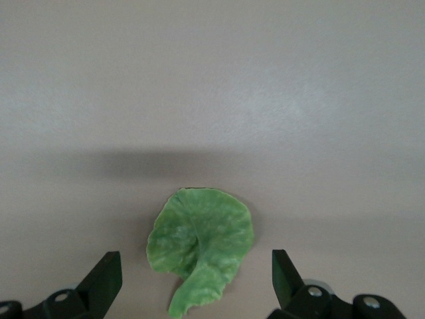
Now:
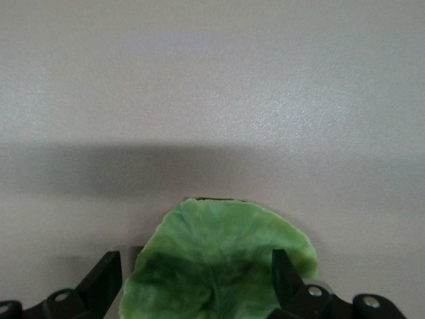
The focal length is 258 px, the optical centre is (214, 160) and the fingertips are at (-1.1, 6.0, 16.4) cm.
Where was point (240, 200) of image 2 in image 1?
[209, 188]
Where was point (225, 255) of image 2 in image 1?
[203, 218]
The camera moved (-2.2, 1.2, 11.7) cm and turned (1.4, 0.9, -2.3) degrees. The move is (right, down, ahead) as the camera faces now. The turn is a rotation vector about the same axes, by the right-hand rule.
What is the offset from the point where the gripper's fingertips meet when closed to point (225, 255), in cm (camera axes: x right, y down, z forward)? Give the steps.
Same point in image 1: (203, 218)
Lens distortion: small
Without the rotation = (203, 218) rotated by (-1.4, -0.9, 2.3) degrees = (196, 224)
Parallax in y = 224 - 255 = -31 px
Pixels from centre = 224 - 160 = 64 px
Depth = (focal length * move down - pixels from centre * move ahead) / parallax = (258 * 1.2 - 64 * 11.7) / (-31) = (309.6 - 748.8) / (-31) = -439.2 / (-31) = 14.2 cm
Right of the camera = (x - centre x) * depth / focal length = (225 - 214) * 14.2 / 258 = 0.6 cm
Down from the camera = (y - centre y) * depth / focal length = (255 - 160) * 14.2 / 258 = 5.2 cm
Offset = (right, down, depth) - fingertips = (0.6, 5.2, 14.2) - (-1.1, 6.0, 16.4) = (1.7, -0.8, -2.2) cm
Between the fingers? yes
